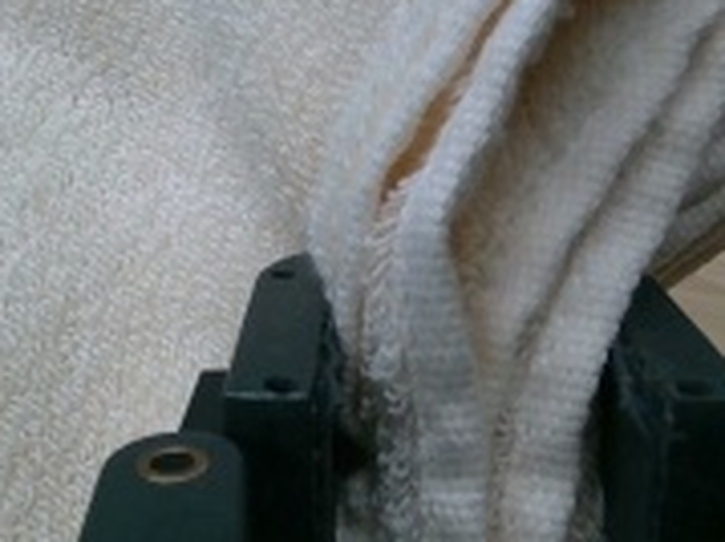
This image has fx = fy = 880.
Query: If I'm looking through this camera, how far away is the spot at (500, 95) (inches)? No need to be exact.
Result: The camera is 3in from the spot at (500, 95).
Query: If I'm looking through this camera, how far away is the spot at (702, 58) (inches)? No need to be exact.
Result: The camera is 3in from the spot at (702, 58).
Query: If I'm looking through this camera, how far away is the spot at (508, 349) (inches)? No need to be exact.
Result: The camera is 3in from the spot at (508, 349).
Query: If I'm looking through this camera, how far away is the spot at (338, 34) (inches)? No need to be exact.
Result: The camera is 4in from the spot at (338, 34).
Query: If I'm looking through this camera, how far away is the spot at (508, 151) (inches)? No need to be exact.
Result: The camera is 3in from the spot at (508, 151).
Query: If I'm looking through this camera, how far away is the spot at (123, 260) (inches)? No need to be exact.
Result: The camera is 4in from the spot at (123, 260).
